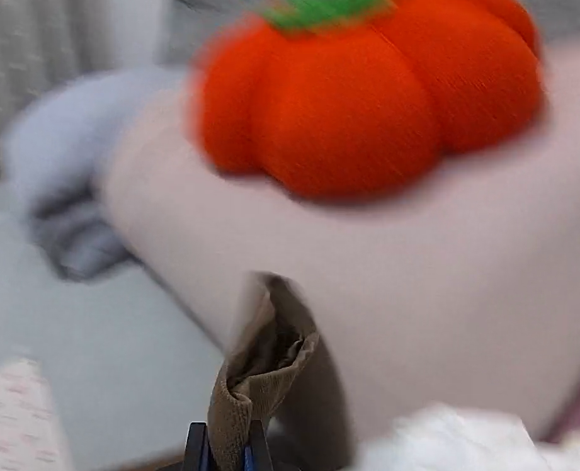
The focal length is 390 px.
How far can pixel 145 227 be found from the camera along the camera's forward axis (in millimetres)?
391

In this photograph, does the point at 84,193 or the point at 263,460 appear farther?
the point at 84,193

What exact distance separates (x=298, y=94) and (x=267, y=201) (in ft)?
0.278

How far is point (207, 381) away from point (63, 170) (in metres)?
0.395

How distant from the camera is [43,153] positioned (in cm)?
56.7

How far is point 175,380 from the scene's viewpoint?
34.5cm

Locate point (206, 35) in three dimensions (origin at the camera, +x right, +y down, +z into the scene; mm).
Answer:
(-248, -709, 1201)

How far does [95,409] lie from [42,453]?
0.230ft

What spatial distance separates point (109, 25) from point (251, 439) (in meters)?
2.391

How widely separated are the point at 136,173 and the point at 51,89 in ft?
6.407

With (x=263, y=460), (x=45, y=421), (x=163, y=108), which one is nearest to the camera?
(x=263, y=460)

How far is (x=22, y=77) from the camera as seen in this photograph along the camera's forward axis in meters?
1.646

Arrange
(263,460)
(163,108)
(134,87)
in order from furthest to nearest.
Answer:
(134,87) > (163,108) > (263,460)

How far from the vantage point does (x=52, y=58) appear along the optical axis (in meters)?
1.740

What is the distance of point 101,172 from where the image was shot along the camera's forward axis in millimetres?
499

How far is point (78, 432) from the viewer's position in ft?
0.932

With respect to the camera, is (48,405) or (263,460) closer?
(263,460)

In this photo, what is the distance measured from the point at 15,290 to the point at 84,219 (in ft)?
0.542

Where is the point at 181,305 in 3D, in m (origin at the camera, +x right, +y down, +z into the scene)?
(-0.129, 0.081, 0.444)

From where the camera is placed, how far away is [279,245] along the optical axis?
274 millimetres

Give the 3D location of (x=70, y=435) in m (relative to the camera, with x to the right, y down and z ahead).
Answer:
(-0.201, 0.178, 0.281)

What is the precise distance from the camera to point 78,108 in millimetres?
639

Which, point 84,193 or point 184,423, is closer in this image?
point 184,423
